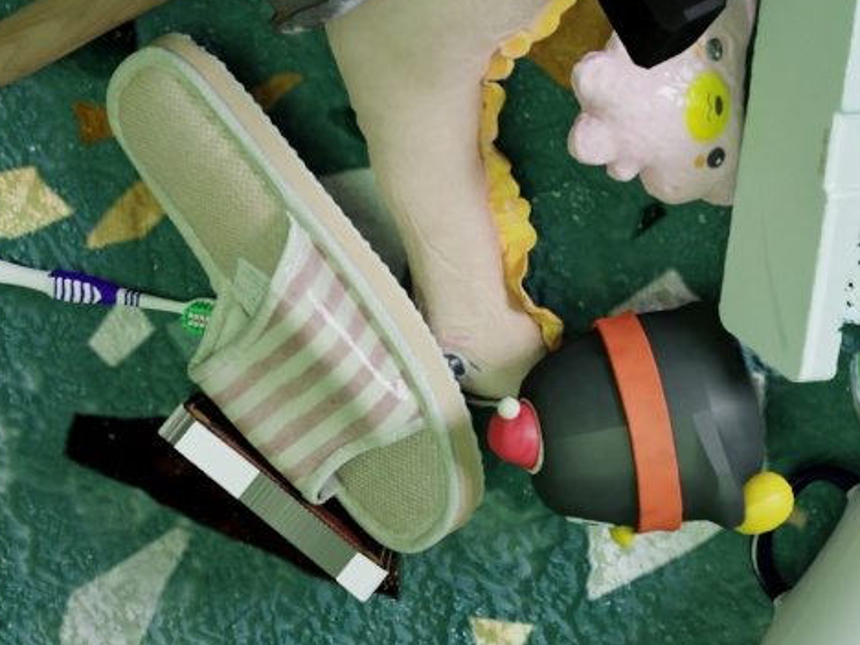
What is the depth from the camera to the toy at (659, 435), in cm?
72.3
